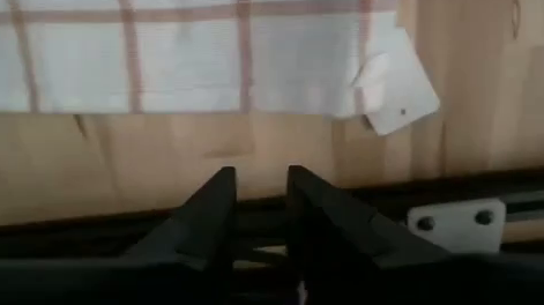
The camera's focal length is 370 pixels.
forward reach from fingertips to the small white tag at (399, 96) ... 3.7 inches.
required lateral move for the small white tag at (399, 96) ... Right.
